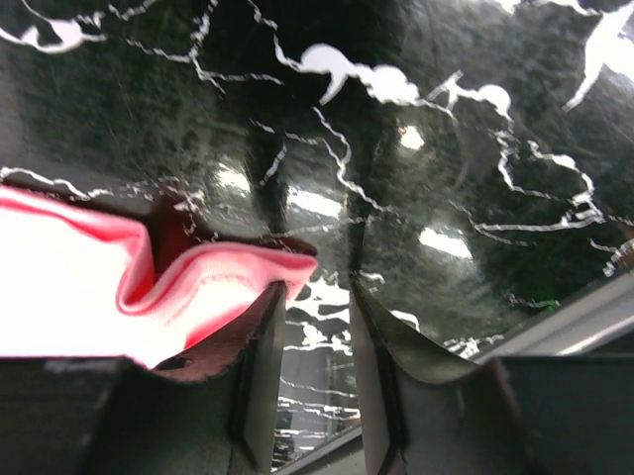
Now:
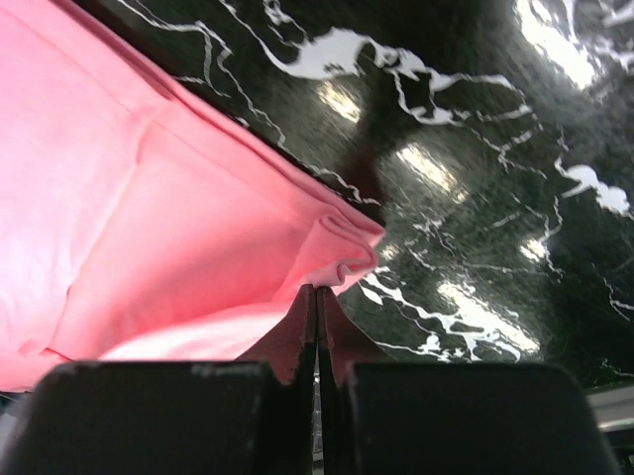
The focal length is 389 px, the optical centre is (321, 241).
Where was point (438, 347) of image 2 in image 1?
[323, 337]
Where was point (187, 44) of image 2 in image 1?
out of view
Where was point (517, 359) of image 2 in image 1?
[416, 324]
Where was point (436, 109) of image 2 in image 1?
[53, 24]
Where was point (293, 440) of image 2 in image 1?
on the gripper
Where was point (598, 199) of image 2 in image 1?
[371, 92]
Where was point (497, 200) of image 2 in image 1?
[245, 138]
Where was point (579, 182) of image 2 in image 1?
[329, 74]
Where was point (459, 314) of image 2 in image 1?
[315, 295]
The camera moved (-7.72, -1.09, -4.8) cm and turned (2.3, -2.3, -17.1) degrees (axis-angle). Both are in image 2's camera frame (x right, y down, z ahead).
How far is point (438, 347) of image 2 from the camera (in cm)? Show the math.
Same point in image 1: (323, 337)
Lens distortion: small
Corrected for the turn = (323, 337) rotated by (-2.3, 2.3, 17.1) degrees = (308, 352)
Parallax in x = 308 − 438 = -130 px
Pixels from centre = 308 − 321 = -13 px
Depth = (focal length × move right − pixels from centre × move ahead) ÷ parallax = (389 × (-7.72) − (-13) × (-4.8)) ÷ (-130) = (-3003.08 − 62.4) ÷ (-130) = -3065.48 ÷ (-130) = 23.6 cm
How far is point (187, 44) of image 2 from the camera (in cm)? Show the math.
Same point in image 1: out of view, so can't triangulate
Estimated depth ≈ 13.7 cm
